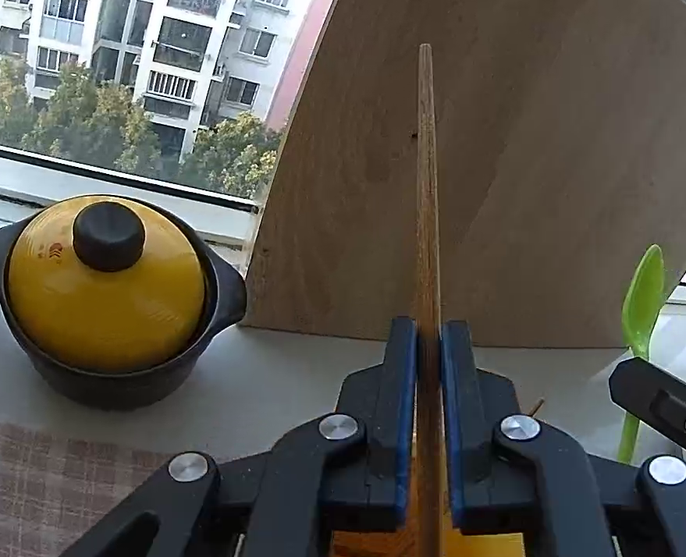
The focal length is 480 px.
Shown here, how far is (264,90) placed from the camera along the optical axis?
42.1 cm

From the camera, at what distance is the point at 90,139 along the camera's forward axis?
0.42m

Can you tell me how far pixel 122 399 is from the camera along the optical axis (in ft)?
1.00

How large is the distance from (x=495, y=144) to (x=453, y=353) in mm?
295

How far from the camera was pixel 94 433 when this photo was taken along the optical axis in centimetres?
30.2

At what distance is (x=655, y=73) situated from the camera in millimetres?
334

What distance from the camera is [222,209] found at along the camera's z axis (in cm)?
48.9

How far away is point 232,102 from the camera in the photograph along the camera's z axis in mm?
426

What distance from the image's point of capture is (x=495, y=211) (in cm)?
39.9

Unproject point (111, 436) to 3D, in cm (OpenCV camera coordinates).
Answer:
(-16.9, 11.7, 30.6)

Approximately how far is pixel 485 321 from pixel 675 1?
372 millimetres

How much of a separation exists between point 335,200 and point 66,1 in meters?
0.30

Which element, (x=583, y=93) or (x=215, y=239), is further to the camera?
(x=215, y=239)

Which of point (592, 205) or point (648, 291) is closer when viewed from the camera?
point (648, 291)

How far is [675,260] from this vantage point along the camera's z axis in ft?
1.68

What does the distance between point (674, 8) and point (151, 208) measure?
479 mm

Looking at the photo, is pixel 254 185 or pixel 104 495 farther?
pixel 254 185

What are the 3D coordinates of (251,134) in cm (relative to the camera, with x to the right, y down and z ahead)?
(-9.2, -13.7, 45.1)

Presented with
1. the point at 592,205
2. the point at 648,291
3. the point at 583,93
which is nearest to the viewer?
the point at 648,291

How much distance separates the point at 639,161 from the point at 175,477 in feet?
1.55

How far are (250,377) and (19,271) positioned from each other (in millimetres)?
203

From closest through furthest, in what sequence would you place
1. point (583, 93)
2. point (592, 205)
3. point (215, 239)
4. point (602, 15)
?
1. point (602, 15)
2. point (583, 93)
3. point (592, 205)
4. point (215, 239)

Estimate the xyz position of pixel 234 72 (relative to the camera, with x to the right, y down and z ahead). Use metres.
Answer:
(-0.105, -0.183, 0.405)
